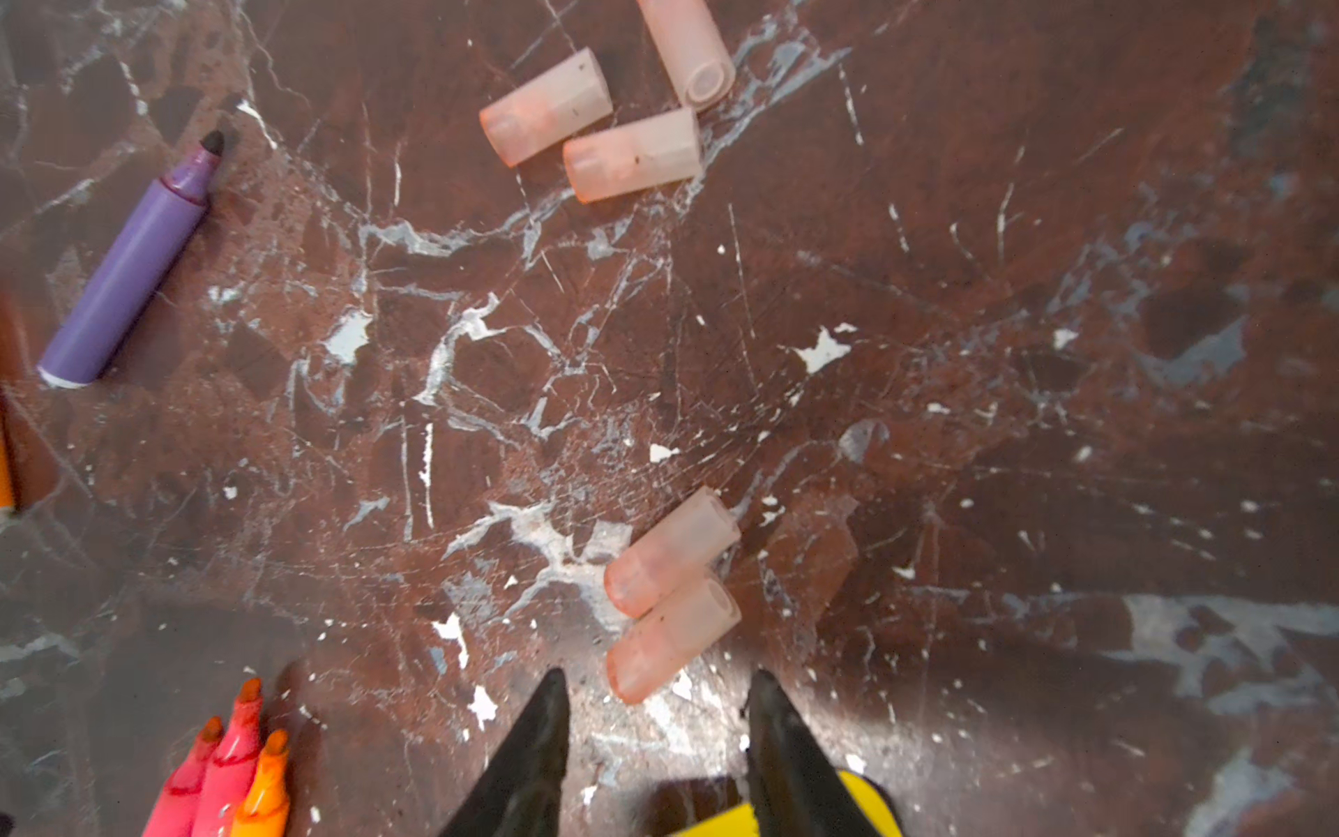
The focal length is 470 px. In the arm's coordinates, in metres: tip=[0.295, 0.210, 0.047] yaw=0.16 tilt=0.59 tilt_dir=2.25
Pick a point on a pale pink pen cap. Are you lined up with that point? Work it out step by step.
Pale pink pen cap: at (671, 553)
Where the gripper would land: (679, 639)
Offset right in the picture ≈ -0.003 m
Offset up in the picture ≈ 0.020 m
Picture right, in the arm's axes = (cos(yaw), sin(yaw)) = (cos(0.16), sin(0.16)) = (0.987, 0.159)
Picture up, in the arm's axes = (-sin(yaw), cos(yaw)) = (-0.159, 0.987)
Move = offset right × picture right + offset up × picture up = -0.003 × (0.987, 0.159) + 0.020 × (-0.159, 0.987) = (-0.006, 0.019) m
Target = tip + move = (0.295, 0.210) + (-0.006, 0.019) = (0.289, 0.229) m
Length of the move = √((-0.006)² + 0.019²) = 0.01992 m
Lined up (within 0.02 m)? 0.01992 < 0.02, so yes
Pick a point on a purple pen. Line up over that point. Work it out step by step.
Purple pen: at (174, 204)
Where the gripper would land: (679, 639)
Offset right in the picture ≈ -0.193 m
Offset up in the picture ≈ 0.130 m
Picture right, in the arm's axes = (cos(yaw), sin(yaw)) = (cos(0.16), sin(0.16)) = (0.987, 0.159)
Picture up, in the arm's axes = (-sin(yaw), cos(yaw)) = (-0.159, 0.987)
Move = offset right × picture right + offset up × picture up = -0.193 × (0.987, 0.159) + 0.130 × (-0.159, 0.987) = (-0.211, 0.098) m
Target = tip + move = (0.295, 0.210) + (-0.211, 0.098) = (0.084, 0.308) m
Length of the move = √((-0.211)² + 0.098²) = 0.233 m
Lined up before the move (within 0.02 m)? 0.233 ≥ 0.02, so no
